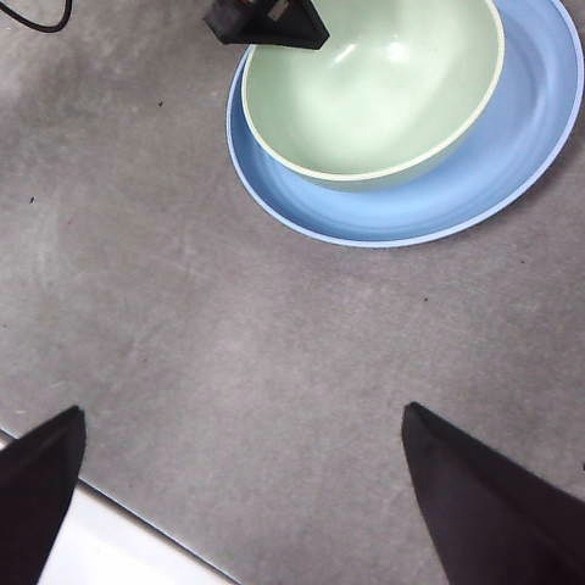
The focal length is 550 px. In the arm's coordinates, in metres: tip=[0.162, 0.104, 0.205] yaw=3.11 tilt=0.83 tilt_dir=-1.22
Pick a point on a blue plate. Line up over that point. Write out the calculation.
Blue plate: at (522, 131)
Where the gripper would land: (377, 475)
Error right in the picture ≈ 0.095 m
Error up in the picture ≈ 0.181 m
Picture right, in the arm's axes = (cos(yaw), sin(yaw)) = (cos(3.11), sin(3.11)) = (-1.000, 0.032)
Picture up, in the arm's axes = (-sin(yaw), cos(yaw)) = (-0.032, -1.000)
Move = error right * picture right + error up * picture up = 0.095 * (-1.000, 0.032) + 0.181 * (-0.032, -1.000) = (-0.101, -0.178) m
Goal = tip + move = (0.162, 0.104) + (-0.101, -0.178) = (0.061, -0.074) m
Distance to move = sqrt((-0.101)^2 + (-0.178)^2) = 0.205 m
Lined up before moving (within 0.02 m)? 0.205 >= 0.02, so no
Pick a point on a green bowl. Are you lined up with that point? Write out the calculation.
Green bowl: at (360, 112)
Where the gripper would land: (377, 475)
Error right in the picture ≈ 0.008 m (measured in the arm's xy plane; from this camera angle, the point appears left of the landing spot)
Error up in the picture ≈ 0.215 m
Picture right, in the arm's axes = (cos(yaw), sin(yaw)) = (cos(3.11), sin(3.11)) = (-1.000, 0.032)
Picture up, in the arm's axes = (-sin(yaw), cos(yaw)) = (-0.032, -1.000)
Move = error right * picture right + error up * picture up = 0.008 * (-1.000, 0.032) + 0.215 * (-0.032, -1.000) = (-0.015, -0.215) m
Goal = tip + move = (0.162, 0.104) + (-0.015, -0.215) = (0.147, -0.111) m
Distance to move = sqrt((-0.015)^2 + (-0.215)^2) = 0.216 m
Lined up (within 0.02 m)? 0.216 >= 0.02, so no
